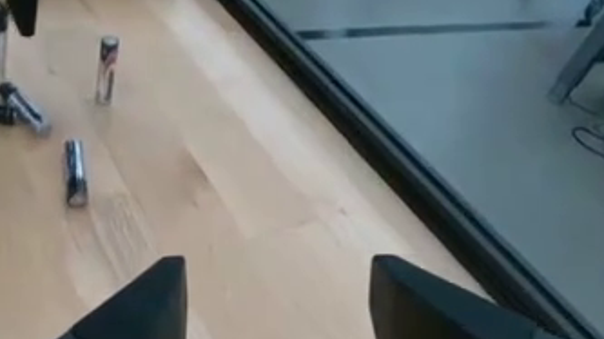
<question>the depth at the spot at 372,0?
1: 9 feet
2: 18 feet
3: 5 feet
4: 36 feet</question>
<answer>1</answer>
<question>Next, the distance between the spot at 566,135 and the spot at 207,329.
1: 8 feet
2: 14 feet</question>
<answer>1</answer>
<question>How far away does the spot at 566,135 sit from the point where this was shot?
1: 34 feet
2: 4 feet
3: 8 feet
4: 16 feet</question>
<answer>3</answer>
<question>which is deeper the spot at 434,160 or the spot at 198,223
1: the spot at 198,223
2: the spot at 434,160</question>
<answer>2</answer>
